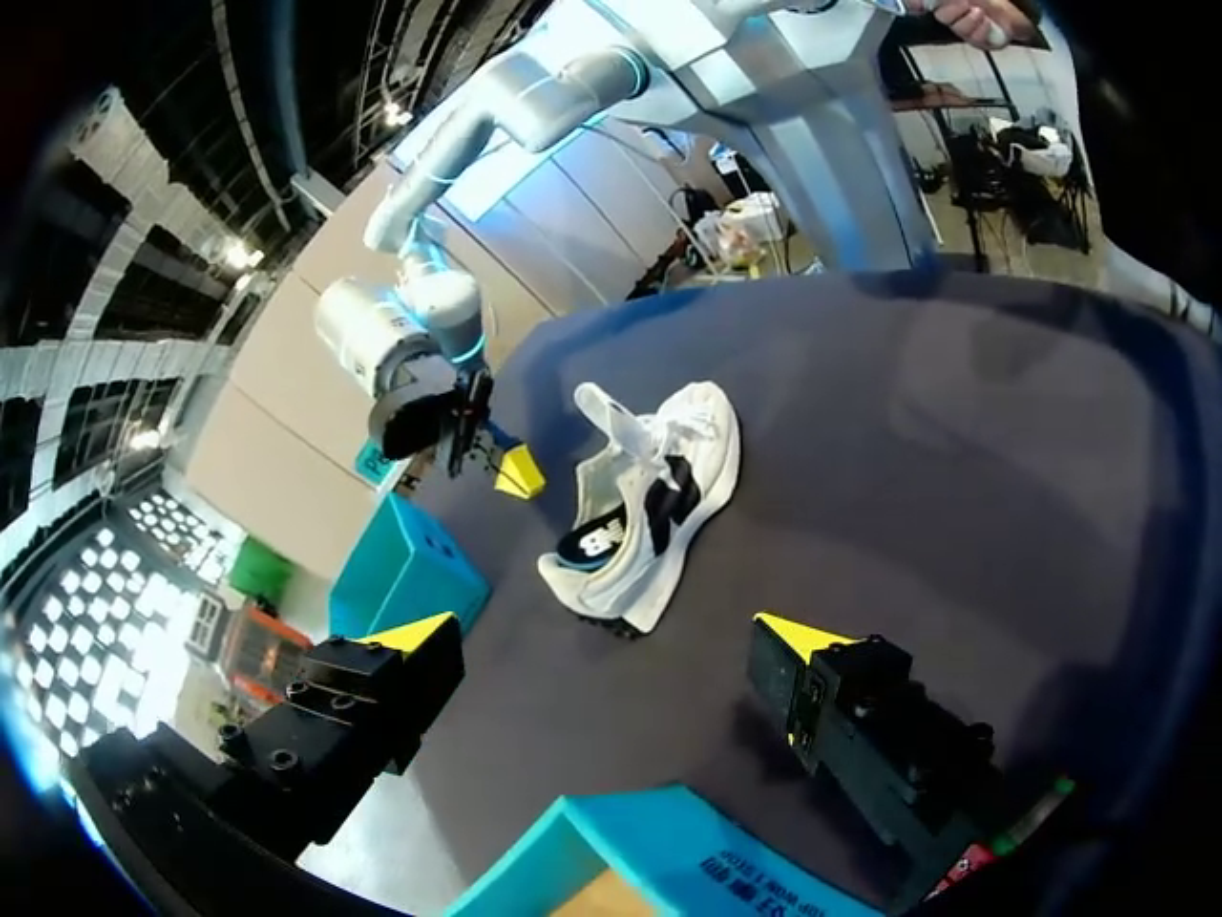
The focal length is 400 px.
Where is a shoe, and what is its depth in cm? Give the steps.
Position in the image: (663, 472)
Opposite edges: (615, 627), (663, 404)
Apparent size = √((663 - 615)² + (627 - 404)²) = 228 px
True size ≈ 22.3 cm
Depth = focal length · true size / apparent size = 400 · 22.3 / 228 = 39.1 cm
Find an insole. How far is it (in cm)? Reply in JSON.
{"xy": [592, 543], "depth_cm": 36.6}
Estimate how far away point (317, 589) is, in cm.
285.8
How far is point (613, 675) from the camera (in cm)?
36.8
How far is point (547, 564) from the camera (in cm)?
34.1
